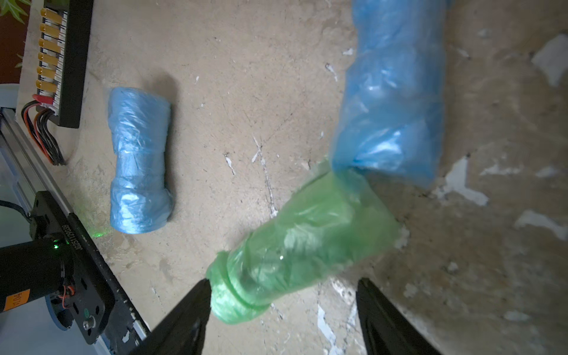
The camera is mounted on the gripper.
Input: how much do we translate the arm in the plane perpendicular to the gripper's axis to target the pale blue roll seen at column 139, row 111
Output: Just 10.7 centimeters left and 6.3 centimeters up.
Input: Estimate how much forward motion is left before the fingertips draw level with the pale blue roll seen at column 139, row 111.
Output: 8.7 centimeters more.
